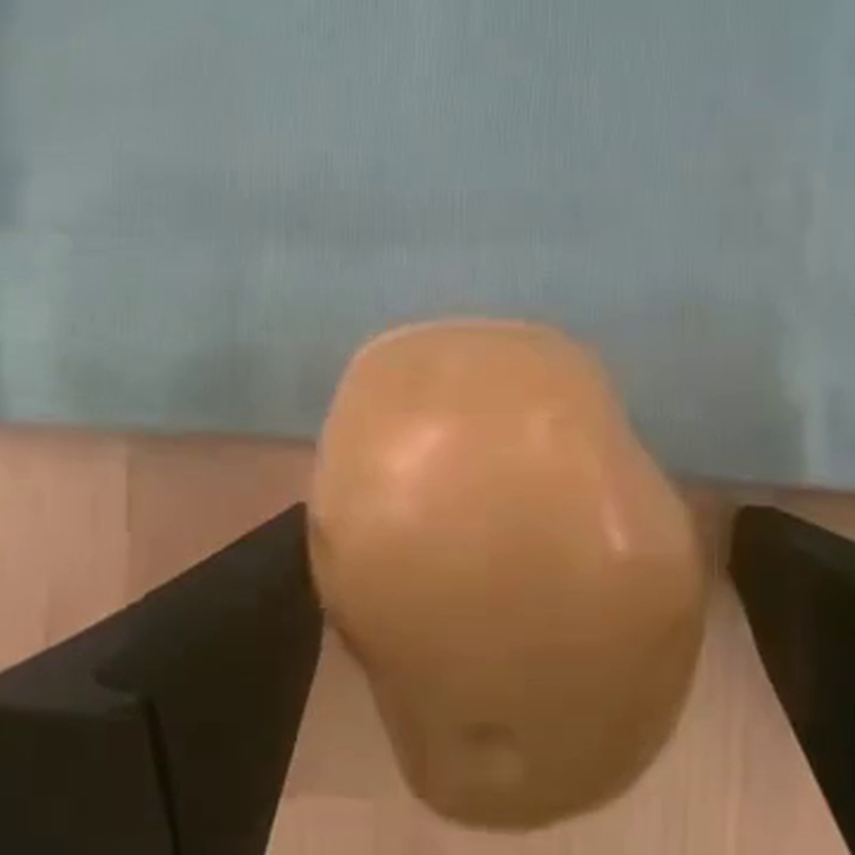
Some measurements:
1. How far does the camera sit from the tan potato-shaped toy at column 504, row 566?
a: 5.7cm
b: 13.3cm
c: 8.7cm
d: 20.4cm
c: 8.7cm
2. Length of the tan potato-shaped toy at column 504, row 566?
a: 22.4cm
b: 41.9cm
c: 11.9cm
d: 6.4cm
d: 6.4cm
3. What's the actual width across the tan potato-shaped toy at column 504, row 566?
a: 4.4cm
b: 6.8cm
a: 4.4cm
